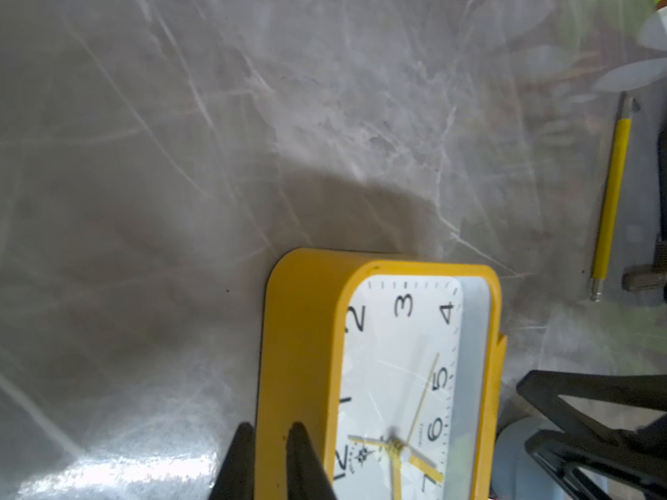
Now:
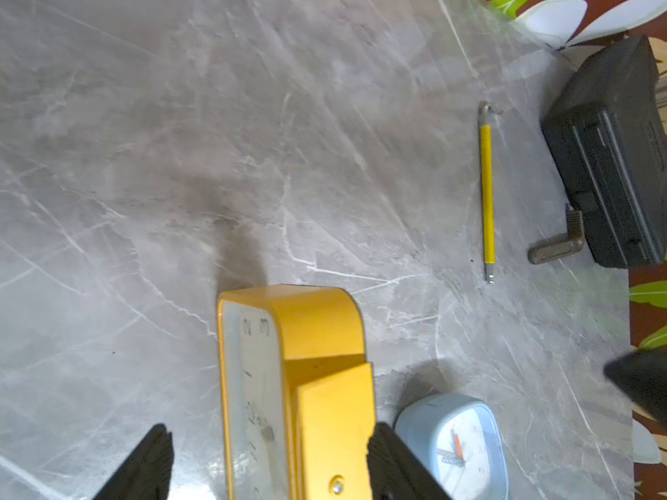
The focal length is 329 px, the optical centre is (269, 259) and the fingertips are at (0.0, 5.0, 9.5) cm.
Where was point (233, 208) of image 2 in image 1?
[394, 128]
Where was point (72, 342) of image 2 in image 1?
[177, 262]
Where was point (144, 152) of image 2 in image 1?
[311, 4]
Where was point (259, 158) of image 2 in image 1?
[430, 70]
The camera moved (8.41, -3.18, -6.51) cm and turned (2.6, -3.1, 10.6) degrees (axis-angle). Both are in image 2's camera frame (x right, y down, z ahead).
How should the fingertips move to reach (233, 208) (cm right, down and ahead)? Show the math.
Same point in image 1: (394, 128)
Lens distortion: small
Corrected for the turn = (394, 128) rotated by (-2.6, 3.1, -10.6) degrees = (387, 120)
Shift in x = 387 - 233 = 154 px
Pixels from centre = 387 - 269 = 118 px
Depth = (focal length * move right - pixels from centre * move ahead) / shift = (329 * 8.41 - 118 * (-6.51)) / 154 = (2766.89 - (-768.18)) / 154 = 3535.07 / 154 = 23.0 cm
Right of the camera: about -2.5 cm
Down from the camera: about -3.3 cm
From the fingertips = (right, down, depth) - fingertips = (-2.5, -3.3, 23.0) - (0.0, 5.0, 9.5) = (-2.5, -8.3, 13.5) cm
Between the fingers? no
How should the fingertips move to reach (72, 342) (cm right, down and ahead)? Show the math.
Same point in image 1: (177, 262)
Lens distortion: small
Corrected for the turn = (177, 262) rotated by (-2.6, 3.1, -10.6) degrees = (199, 292)
Shift in x = 199 - 72 = 127 px
Pixels from centre = 199 - 269 = -70 px
Depth = (focal length * move right - pixels from centre * move ahead) / shift = (329 * 8.41 - (-70) * (-6.51)) / 127 = (2766.89 - 455.7) / 127 = 2311.19 / 127 = 18.2 cm
Right of the camera: about -10.9 cm
Down from the camera: about 4.3 cm
From the fingertips = (right, down, depth) - fingertips = (-10.9, 4.3, 18.2) - (0.0, 5.0, 9.5) = (-10.9, -0.7, 8.7) cm
Between the fingers? no
